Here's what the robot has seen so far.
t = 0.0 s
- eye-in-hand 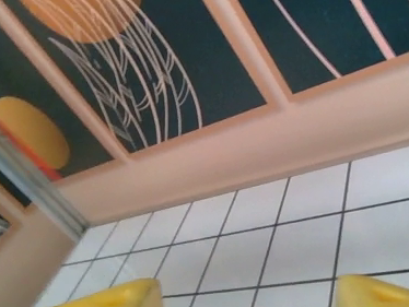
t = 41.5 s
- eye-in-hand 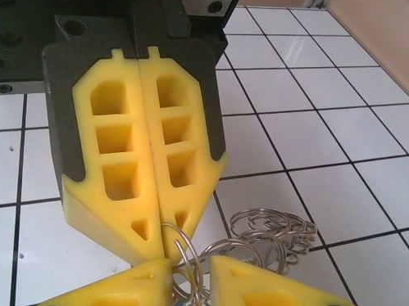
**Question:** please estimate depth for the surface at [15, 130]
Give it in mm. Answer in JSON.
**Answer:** {"answer_mm": 356}

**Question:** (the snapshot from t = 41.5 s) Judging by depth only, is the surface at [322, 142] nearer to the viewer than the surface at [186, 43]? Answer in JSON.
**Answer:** {"answer": false}

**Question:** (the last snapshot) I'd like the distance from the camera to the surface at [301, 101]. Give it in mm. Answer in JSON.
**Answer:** {"answer_mm": 500}

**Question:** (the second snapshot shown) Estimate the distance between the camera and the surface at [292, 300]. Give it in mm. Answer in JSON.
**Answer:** {"answer_mm": 69}

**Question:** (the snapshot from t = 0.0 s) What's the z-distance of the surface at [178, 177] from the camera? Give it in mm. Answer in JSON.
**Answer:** {"answer_mm": 815}

